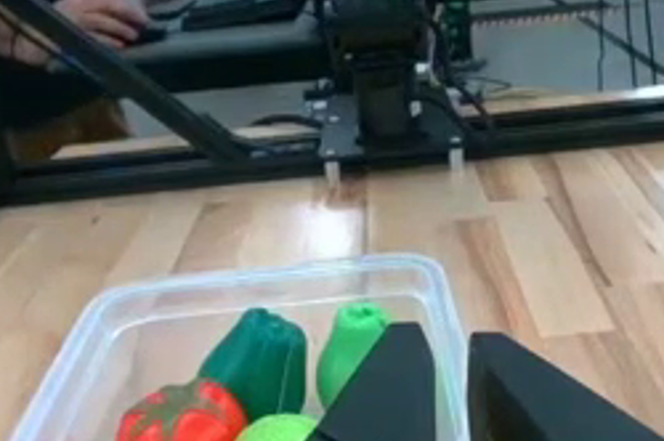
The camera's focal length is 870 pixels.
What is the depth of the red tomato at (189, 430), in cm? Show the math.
Physical size ≈ 5.2 cm
Edge pixels: (117, 435), (242, 428)
Size in the image = sqrt((242 - 117)^2 + (435 - 428)^2) = 125 px
Depth = focal length * physical size / size in the image = 870 * 5.2 / 125 = 36.2 cm
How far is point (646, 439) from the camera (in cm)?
7.7
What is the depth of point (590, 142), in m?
0.754
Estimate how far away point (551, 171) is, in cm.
70.7
